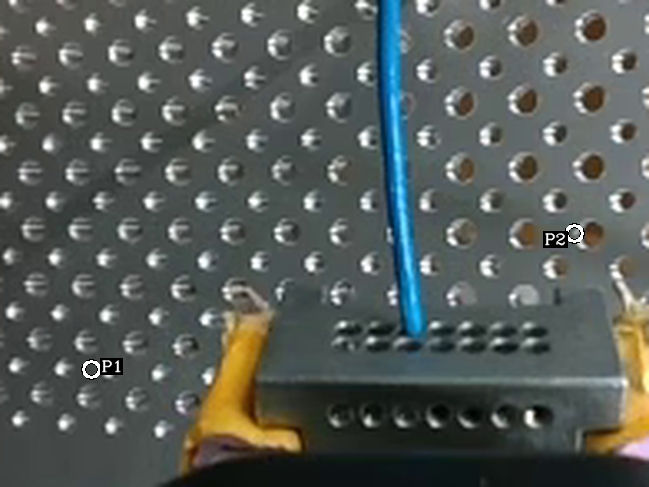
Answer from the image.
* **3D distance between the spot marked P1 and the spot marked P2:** 19.3 cm
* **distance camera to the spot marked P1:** 39.3 cm
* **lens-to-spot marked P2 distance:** 31.2 cm
